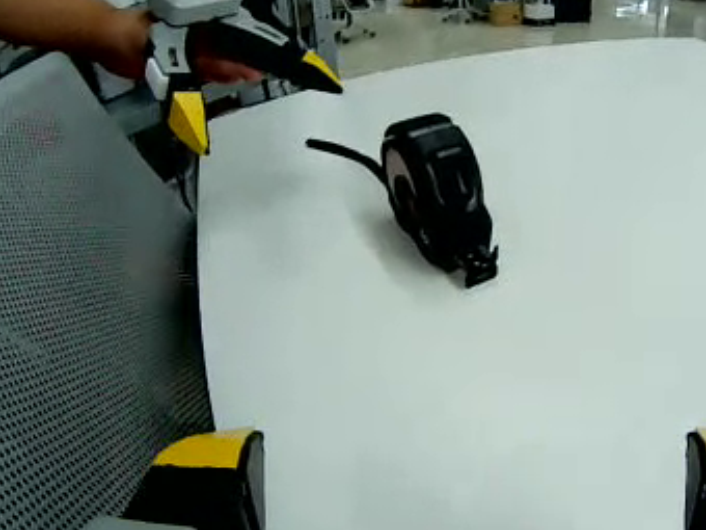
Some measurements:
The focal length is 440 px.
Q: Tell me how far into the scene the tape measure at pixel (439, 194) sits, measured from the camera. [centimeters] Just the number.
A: 26
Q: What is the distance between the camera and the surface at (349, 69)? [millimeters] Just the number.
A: 3251
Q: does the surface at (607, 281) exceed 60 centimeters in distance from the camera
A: No.
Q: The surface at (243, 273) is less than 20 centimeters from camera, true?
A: No.
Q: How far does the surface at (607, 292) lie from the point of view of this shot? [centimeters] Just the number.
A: 24
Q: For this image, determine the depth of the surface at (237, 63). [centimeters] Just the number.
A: 34
